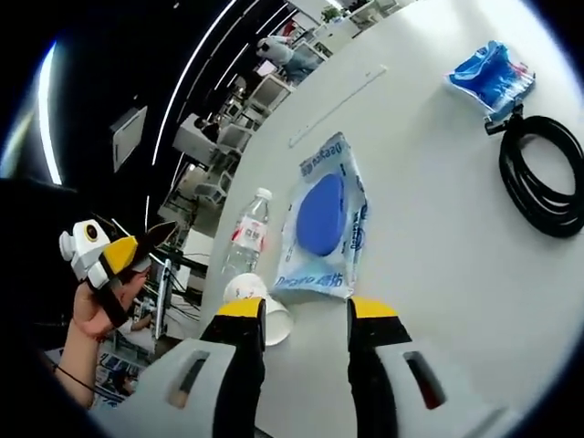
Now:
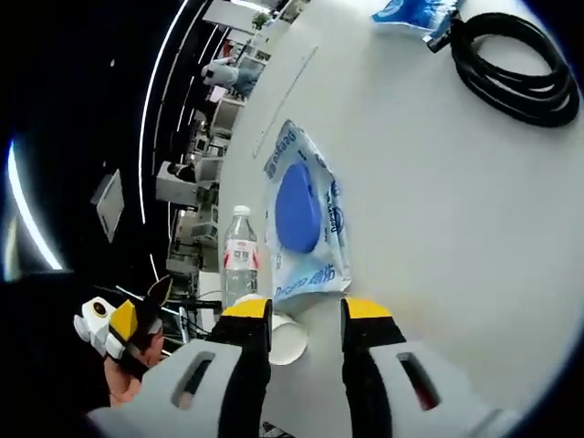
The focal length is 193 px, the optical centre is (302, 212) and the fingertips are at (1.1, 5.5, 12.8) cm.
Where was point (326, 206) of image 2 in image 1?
[351, 224]
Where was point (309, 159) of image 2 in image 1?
[349, 176]
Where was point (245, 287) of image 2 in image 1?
[244, 265]
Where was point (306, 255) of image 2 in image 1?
[318, 258]
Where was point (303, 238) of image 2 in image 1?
[320, 243]
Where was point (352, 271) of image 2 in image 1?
[356, 285]
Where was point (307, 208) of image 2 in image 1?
[333, 218]
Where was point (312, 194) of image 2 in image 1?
[342, 209]
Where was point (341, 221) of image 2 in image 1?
[361, 242]
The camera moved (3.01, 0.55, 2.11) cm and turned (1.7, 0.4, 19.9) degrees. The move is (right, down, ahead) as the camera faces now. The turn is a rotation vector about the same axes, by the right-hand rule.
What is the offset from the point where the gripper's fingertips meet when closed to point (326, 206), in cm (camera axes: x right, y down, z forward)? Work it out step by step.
Same point in image 1: (351, 224)
Lens distortion: small
Without the rotation = (351, 224) rotated by (-1.7, -0.4, -19.9) degrees = (352, 212)
Shift in x = 352 - 326 = 26 px
Pixels from centre = 352 - 302 = 50 px
Depth = (focal length * move right - pixels from centre * move ahead) / shift = (193 * 3.01 - 50 * 2.11) / 26 = (580.93 - 105.5) / 26 = 475.43 / 26 = 18.3 cm
Right of the camera = (x - centre x) * depth / focal length = (326 - 302) * 18.3 / 193 = 2.3 cm
Down from the camera = (y - centre y) * depth / focal length = (206 - 212) * 18.3 / 193 = -0.6 cm
From the fingertips = (right, down, depth) - fingertips = (2.3, -0.6, 18.3) - (1.1, 5.5, 12.8) = (1.2, -6.1, 5.5) cm
Would closing now pinch that exact spot? no
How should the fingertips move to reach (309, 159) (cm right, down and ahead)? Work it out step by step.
Same point in image 1: (349, 176)
Lens distortion: small
Without the rotation = (349, 176) rotated by (-1.7, -0.4, -19.9) degrees = (333, 168)
Shift in x = 333 - 309 = 24 px
Pixels from centre = 333 - 302 = 31 px
Depth = (focal length * move right - pixels from centre * move ahead) / shift = (193 * 3.01 - 31 * 2.11) / 24 = (580.93 - 65.41) / 24 = 515.52 / 24 = 21.5 cm
Right of the camera ≈ 0.8 cm
Down from the camera ≈ -6.1 cm
From the fingertips = (right, down, depth) - fingertips = (0.8, -6.1, 21.5) - (1.1, 5.5, 12.8) = (-0.3, -11.6, 8.7) cm
Would closing now pinch that exact spot? no
